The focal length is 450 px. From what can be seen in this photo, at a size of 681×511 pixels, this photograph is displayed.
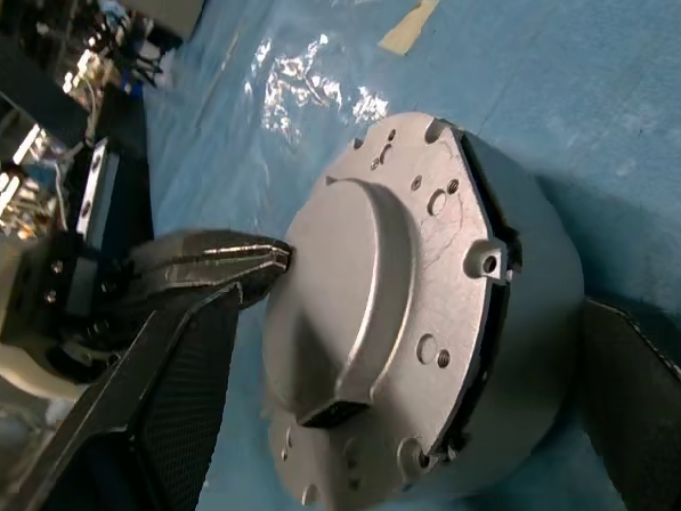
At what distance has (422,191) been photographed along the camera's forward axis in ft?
0.302

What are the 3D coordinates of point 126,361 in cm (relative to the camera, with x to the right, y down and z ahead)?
(-3.2, 1.6, 6.7)

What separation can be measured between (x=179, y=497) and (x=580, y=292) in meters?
0.077

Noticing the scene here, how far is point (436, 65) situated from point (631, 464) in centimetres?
13.9

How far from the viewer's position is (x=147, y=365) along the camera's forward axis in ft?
0.207

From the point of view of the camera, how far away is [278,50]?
30.1 centimetres

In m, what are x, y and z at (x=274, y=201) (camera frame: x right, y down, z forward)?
(-0.035, -0.029, 0.241)

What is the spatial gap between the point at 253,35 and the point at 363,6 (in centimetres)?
16.8

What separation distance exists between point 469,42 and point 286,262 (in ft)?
0.327

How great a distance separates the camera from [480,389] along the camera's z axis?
0.074 m

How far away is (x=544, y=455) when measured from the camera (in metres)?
0.094

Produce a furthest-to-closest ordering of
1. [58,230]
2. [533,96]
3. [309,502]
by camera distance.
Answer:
[58,230], [533,96], [309,502]

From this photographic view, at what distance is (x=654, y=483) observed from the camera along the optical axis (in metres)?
0.064

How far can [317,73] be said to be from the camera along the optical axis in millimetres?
243

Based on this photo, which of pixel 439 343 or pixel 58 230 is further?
pixel 58 230

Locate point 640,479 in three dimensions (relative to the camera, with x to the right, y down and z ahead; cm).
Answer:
(4.6, 3.4, 6.7)

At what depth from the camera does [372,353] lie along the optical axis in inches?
3.39

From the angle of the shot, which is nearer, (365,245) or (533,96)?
(365,245)

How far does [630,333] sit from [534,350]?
0.049 feet

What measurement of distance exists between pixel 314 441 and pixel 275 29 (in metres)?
0.303

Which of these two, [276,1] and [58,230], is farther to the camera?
[276,1]

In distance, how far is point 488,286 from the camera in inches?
2.82

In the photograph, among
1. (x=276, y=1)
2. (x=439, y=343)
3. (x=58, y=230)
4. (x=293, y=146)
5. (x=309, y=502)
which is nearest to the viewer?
(x=439, y=343)
